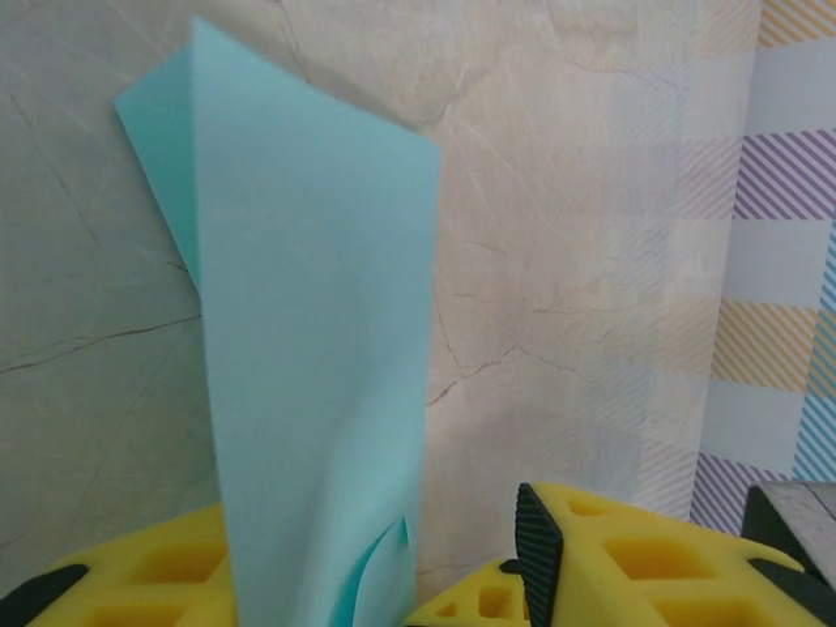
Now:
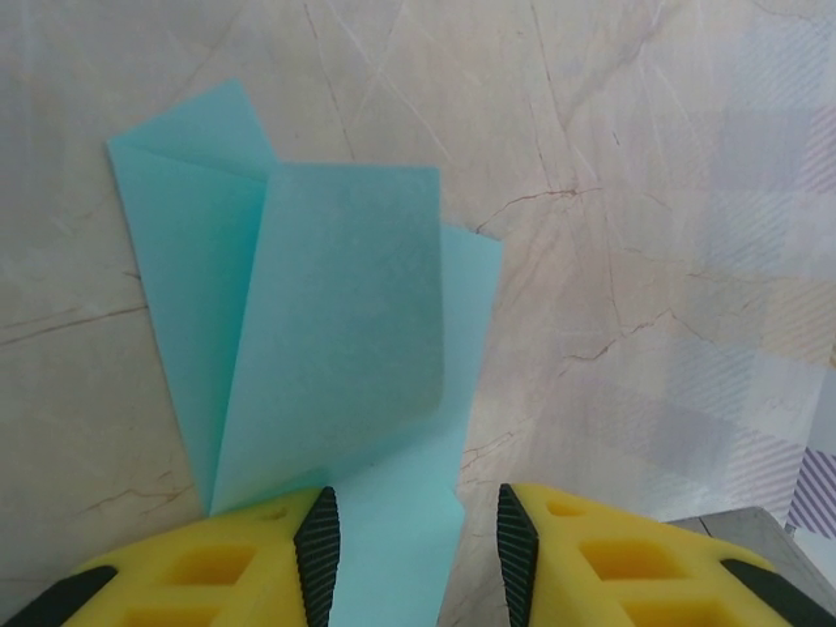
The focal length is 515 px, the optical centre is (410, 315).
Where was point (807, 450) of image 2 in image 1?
[701, 454]
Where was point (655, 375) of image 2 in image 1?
[510, 408]
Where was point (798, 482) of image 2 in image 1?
[696, 485]
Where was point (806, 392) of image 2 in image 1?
[691, 401]
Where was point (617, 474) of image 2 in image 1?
[478, 508]
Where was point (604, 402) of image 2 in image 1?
[451, 442]
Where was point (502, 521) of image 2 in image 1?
on the gripper
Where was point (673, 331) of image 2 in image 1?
[525, 364]
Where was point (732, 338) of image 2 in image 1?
[597, 363]
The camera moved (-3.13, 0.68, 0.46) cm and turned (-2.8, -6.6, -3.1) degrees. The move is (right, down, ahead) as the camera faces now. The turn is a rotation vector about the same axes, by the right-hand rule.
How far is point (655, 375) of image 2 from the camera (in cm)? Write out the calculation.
Same point in image 1: (510, 408)
Lens distortion: small
Without the rotation = (510, 408) rotated by (2.8, 6.6, 3.1) degrees = (567, 392)
Disparity in x = 567 − 655 = -88 px
Pixels from centre = 567 − 410 = 157 px
Depth = (focal length × move right − pixels from centre × move ahead) ÷ disparity = (515 × (-3.13) − 157 × 0.46) ÷ (-88) = (-1611.95 − 72.22) ÷ (-88) = -1684.17 ÷ (-88) = 19.1 cm
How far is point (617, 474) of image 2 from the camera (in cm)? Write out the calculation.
Same point in image 1: (478, 508)
Lens distortion: small
Without the rotation = (478, 508) rotated by (2.8, 6.6, 3.1) degrees = (528, 488)
Disparity in x = 528 − 617 = -89 px
Pixels from centre = 528 − 410 = 118 px
Depth = (focal length × move right − pixels from centre × move ahead) ÷ disparity = (515 × (-3.13) − 118 × 0.46) ÷ (-89) = (-1611.95 − 54.28) ÷ (-89) = -1666.23 ÷ (-89) = 18.7 cm
